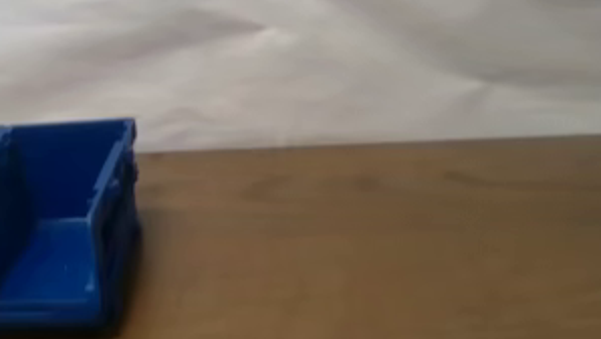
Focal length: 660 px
How far away does pixel (331, 132) sit from the point where this was shot (cm)? Format: JSON Answer: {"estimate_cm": 62.3}
Report the depth value at pixel (9, 11). (Unit: cm) Format: JSON Answer: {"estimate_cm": 55.3}
does the camera sit more than 120 centimetres from pixel (402, 5)
Format: JSON Answer: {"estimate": false}
Tell me the distance from the viewpoint to pixel (587, 148). (Unit: cm) Format: JSON Answer: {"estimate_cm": 61.0}
Give the depth of pixel (388, 128) relative to the camera. (Unit: cm) Format: JSON Answer: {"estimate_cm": 62.6}
